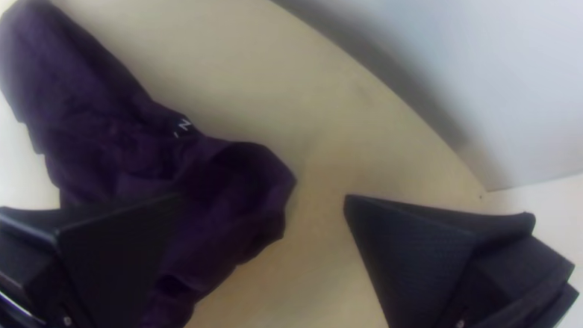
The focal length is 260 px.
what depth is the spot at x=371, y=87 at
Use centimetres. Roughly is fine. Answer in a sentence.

The spot at x=371, y=87 appears at a camera distance of 34 cm.

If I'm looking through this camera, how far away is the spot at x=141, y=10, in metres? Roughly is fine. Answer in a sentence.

Relative to the camera, the spot at x=141, y=10 sits at a depth of 0.27 m.

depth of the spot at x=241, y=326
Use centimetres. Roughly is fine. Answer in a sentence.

The spot at x=241, y=326 sits 25 cm from the camera.

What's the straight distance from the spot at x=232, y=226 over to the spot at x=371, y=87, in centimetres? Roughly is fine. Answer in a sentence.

From the spot at x=232, y=226 to the spot at x=371, y=87 it is 26 cm.

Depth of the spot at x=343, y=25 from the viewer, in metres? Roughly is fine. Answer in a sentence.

In this image, the depth of the spot at x=343, y=25 is roughly 0.50 m.

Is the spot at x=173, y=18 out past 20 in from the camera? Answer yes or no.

no

